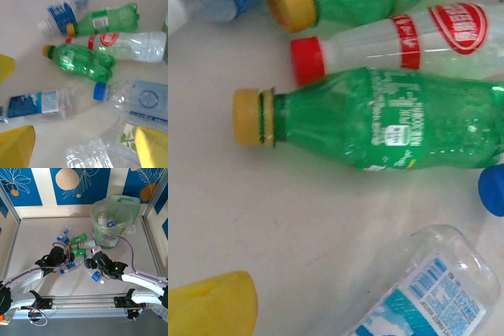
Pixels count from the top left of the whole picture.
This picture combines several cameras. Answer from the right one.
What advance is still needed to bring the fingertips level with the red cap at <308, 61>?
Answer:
approx. 14.6 cm
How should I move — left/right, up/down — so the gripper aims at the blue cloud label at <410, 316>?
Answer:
right 0.6 cm, then down 6.3 cm
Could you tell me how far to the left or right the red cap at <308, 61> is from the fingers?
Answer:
left 5.1 cm
